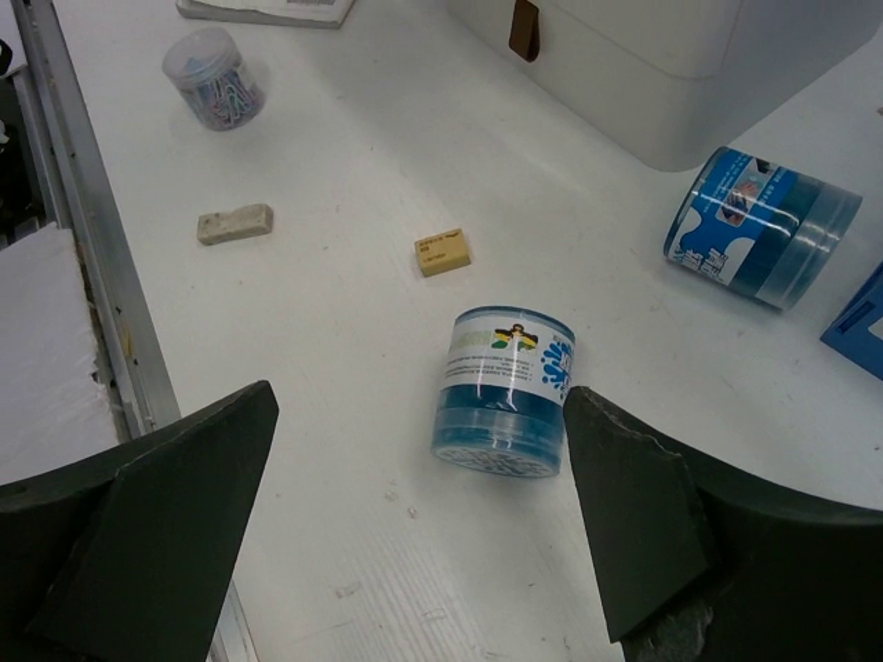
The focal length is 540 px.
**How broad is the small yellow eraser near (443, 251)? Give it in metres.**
0.032 metres

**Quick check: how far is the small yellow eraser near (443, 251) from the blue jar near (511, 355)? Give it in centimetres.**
11.8 centimetres

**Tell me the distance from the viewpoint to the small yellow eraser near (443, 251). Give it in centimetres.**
34.6 centimetres

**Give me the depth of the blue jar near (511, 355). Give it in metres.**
0.252 metres

